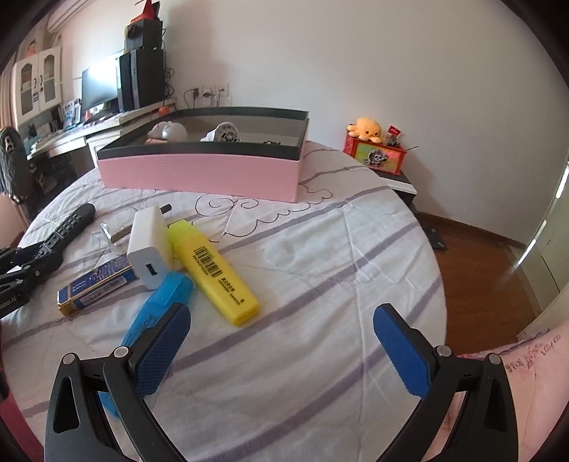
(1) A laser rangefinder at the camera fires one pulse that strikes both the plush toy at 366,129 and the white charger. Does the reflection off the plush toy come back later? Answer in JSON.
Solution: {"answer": "yes"}
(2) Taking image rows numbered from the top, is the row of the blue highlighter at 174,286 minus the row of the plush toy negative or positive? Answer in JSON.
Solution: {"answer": "positive"}
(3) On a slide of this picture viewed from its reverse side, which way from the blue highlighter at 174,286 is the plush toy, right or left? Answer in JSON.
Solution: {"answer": "left"}
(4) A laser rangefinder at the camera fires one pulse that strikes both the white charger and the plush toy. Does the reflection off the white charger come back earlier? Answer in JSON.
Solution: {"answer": "yes"}
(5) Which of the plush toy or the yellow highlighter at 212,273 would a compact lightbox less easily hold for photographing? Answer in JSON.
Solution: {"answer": "the plush toy"}
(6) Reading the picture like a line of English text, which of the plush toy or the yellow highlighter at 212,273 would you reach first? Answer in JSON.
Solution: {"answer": "the yellow highlighter"}
